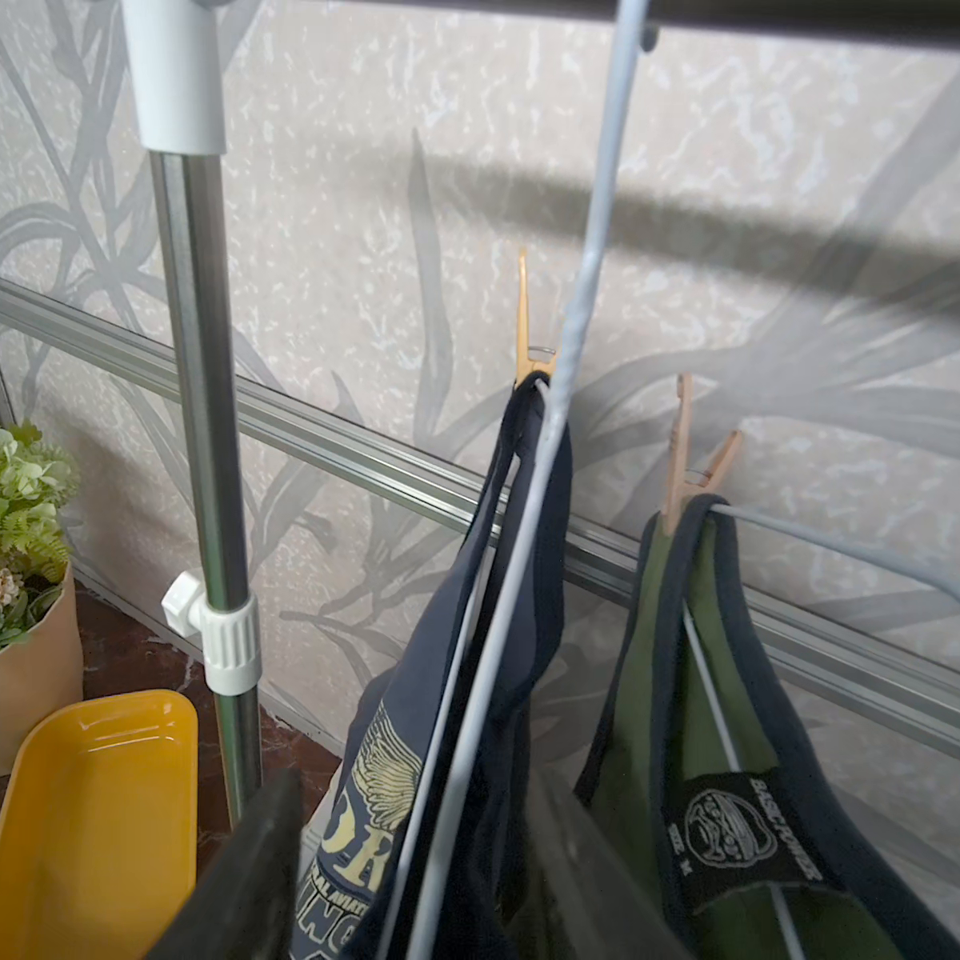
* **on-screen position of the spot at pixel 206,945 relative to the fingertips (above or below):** Below
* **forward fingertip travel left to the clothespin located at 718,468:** 22.4 cm
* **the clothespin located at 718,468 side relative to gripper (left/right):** Right
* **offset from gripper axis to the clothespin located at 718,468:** Right by 17.8 cm, down by 4.5 cm
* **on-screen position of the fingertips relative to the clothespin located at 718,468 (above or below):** Below
